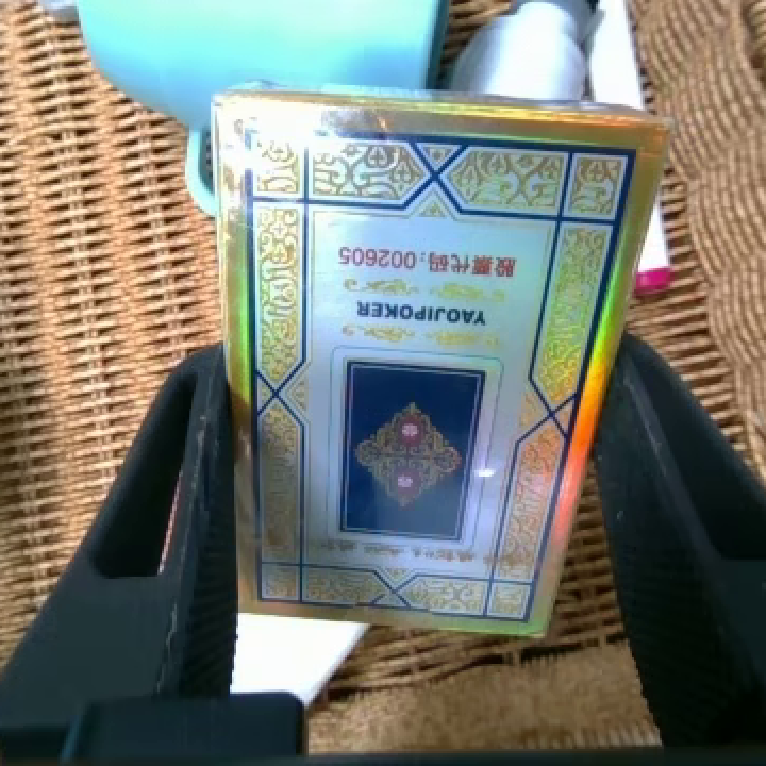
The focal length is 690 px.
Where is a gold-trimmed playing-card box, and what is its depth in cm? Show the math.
Location: (415, 364)
Endpoints: (228, 347), (608, 374)
Size in the image = sqrt((608 - 228)**2 + (374 - 347)**2) = 381 px
Physical size ~ 6.1 cm
Depth = focal length * physical size / size in the image = 690 * 6.1 / 381 = 11.0 cm
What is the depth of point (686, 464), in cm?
9.8
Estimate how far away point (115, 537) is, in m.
0.089
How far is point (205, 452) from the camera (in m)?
0.101
